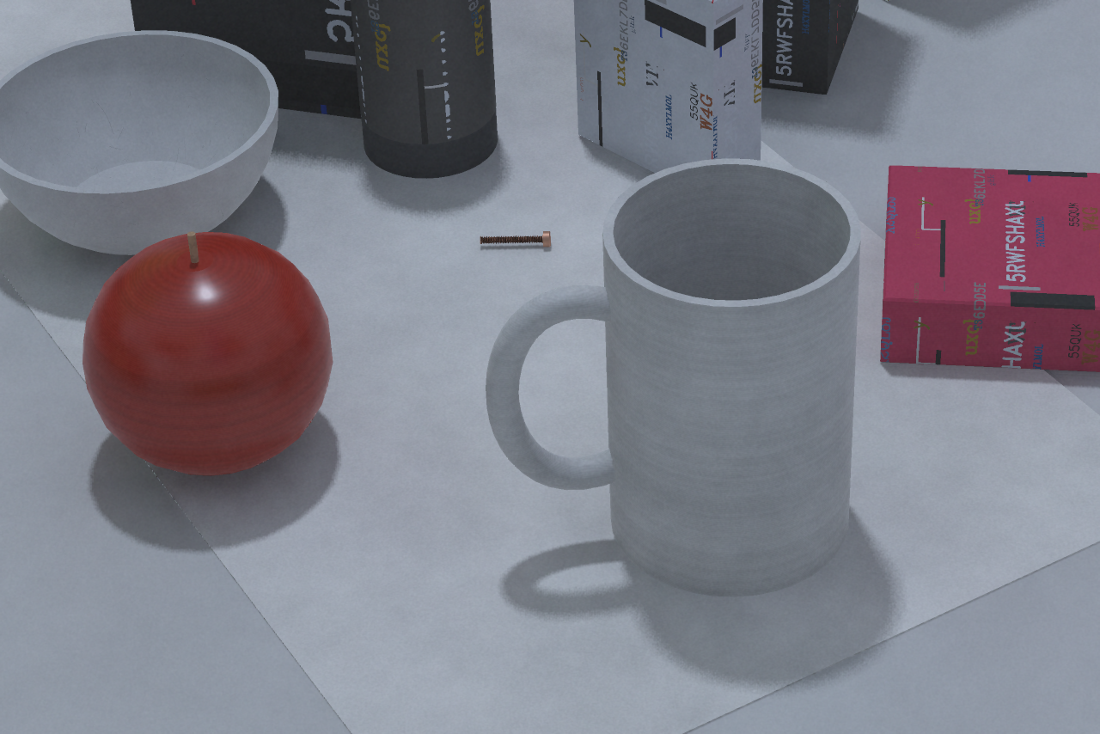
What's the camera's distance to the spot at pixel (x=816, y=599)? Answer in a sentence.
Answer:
Along the camera's viewing axis, the spot at pixel (x=816, y=599) is 32.2 in out.
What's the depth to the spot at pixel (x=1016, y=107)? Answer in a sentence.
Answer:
From the lens, the spot at pixel (x=1016, y=107) is about 40.5 in away.
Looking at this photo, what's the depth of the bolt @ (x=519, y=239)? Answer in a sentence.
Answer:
The picture puts the bolt @ (x=519, y=239) at a depth of 38.0 in.
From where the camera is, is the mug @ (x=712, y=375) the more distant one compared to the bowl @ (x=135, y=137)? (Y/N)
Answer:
N
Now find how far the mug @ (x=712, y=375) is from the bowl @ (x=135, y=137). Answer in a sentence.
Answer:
The distance separating the bowl @ (x=135, y=137) and the mug @ (x=712, y=375) is roughly 12.8 in.
